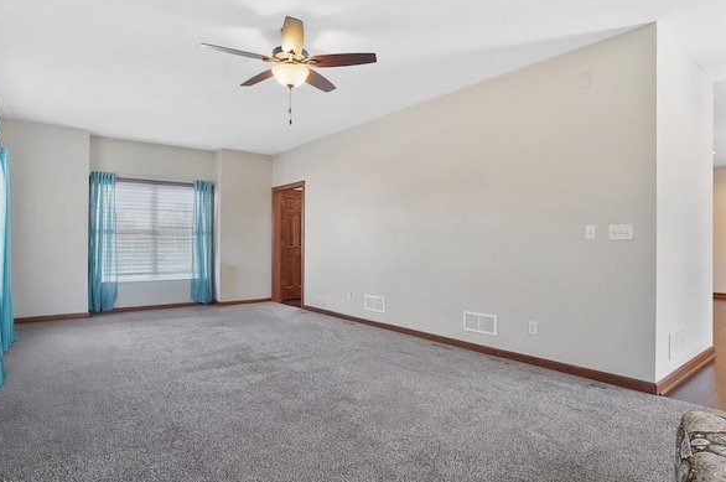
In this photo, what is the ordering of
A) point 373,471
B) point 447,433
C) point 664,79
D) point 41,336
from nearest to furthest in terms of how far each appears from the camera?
point 373,471
point 447,433
point 664,79
point 41,336

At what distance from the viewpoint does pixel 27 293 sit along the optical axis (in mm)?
5418

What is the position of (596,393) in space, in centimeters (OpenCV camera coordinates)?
(169, 110, 298)

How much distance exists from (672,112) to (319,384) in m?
3.47

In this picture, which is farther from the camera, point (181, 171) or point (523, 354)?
point (181, 171)

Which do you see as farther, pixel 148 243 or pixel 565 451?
pixel 148 243

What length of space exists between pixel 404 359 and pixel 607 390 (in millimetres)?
1621

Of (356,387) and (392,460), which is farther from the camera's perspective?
(356,387)

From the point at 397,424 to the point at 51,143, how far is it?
5.96 metres

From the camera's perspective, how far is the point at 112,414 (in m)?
2.62

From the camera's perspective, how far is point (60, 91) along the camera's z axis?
429 centimetres

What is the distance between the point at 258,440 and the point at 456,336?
2.58 meters

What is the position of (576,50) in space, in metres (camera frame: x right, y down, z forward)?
(1.78, -1.59, 3.41)

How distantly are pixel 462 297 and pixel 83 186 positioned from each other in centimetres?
543

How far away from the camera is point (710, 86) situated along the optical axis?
13.0ft

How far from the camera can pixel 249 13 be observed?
9.22ft

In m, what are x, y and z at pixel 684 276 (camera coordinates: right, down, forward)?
(2.68, 0.30, 3.43)

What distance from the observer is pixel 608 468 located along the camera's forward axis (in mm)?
2018

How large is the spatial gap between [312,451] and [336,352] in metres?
1.92

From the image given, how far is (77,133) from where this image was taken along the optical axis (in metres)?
5.76

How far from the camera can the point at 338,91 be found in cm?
433

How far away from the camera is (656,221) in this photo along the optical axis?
3.01 meters

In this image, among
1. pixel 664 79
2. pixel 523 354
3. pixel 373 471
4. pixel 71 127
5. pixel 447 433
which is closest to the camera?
pixel 373 471
